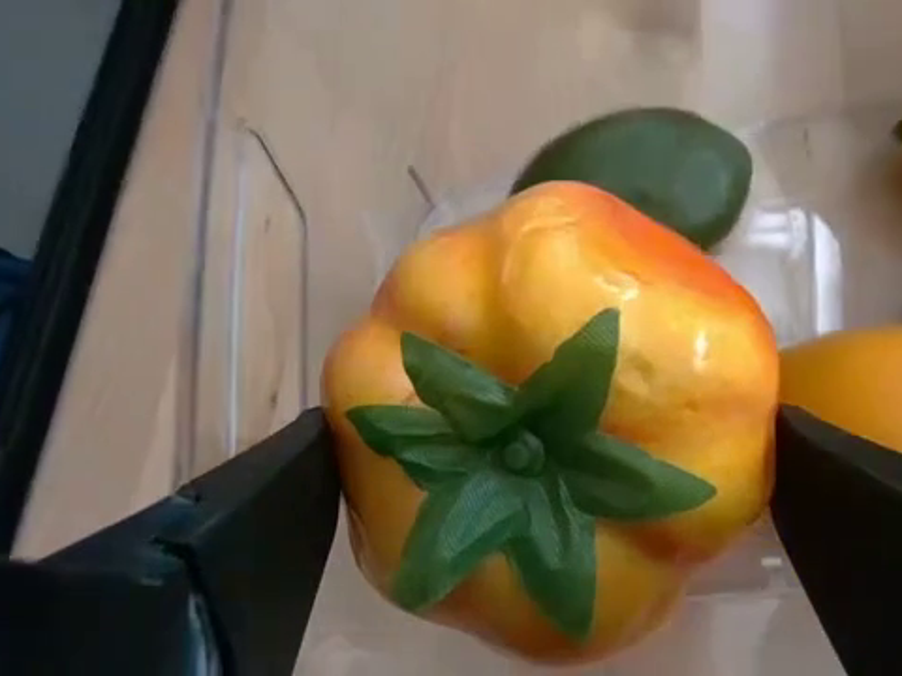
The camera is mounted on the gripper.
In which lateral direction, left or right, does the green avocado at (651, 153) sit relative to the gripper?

Right

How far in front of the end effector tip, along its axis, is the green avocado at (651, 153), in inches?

3.0 in

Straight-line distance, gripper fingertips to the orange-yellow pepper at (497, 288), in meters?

0.033 m

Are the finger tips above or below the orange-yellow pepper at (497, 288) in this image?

Below

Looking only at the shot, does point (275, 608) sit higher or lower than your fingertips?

Lower

